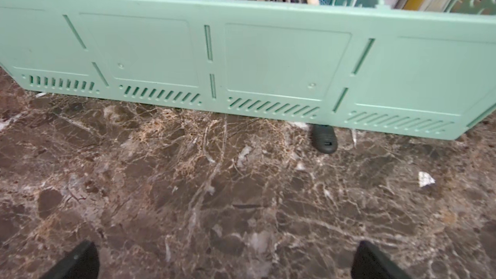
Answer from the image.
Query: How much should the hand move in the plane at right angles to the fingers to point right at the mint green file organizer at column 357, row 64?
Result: right by 71 mm, up by 44 mm
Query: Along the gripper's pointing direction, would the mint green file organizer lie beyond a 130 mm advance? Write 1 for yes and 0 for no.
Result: 0
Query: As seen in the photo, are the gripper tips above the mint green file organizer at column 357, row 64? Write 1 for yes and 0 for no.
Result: 0
